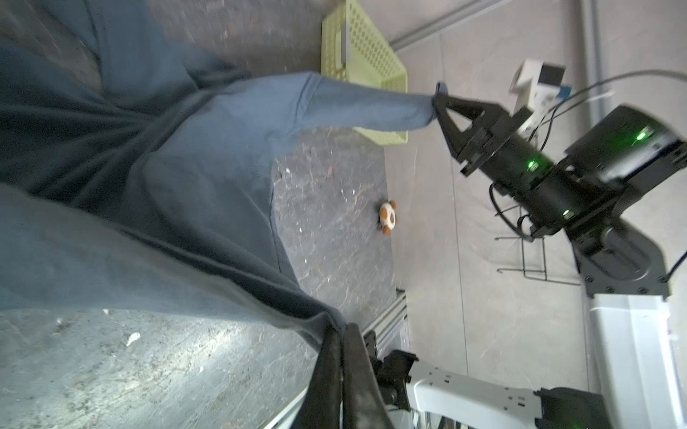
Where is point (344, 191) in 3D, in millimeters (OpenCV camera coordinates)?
(1, -30, 569)

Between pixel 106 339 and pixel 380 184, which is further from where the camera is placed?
pixel 380 184

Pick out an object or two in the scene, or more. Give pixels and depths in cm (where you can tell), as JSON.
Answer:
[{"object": "shirt", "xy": [186, 186]}, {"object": "basket", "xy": [364, 48], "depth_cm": 63.6}]

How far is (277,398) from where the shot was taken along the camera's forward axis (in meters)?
0.387

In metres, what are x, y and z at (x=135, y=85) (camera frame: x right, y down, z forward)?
(-0.225, -0.120, 0.259)

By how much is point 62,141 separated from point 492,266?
812 millimetres

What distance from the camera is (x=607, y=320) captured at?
0.266 m

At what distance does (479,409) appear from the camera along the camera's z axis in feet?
1.184

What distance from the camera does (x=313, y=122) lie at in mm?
344

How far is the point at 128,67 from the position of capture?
0.255 m

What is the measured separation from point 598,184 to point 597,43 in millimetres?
443

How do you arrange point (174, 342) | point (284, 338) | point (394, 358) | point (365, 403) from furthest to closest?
point (394, 358) → point (284, 338) → point (174, 342) → point (365, 403)

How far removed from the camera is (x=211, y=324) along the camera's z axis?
0.317 m

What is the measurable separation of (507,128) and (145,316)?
0.448 metres

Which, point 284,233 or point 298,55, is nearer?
point 284,233

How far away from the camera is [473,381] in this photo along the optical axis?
15.54 inches

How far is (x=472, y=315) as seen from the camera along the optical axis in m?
0.684

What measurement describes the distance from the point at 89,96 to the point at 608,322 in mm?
580
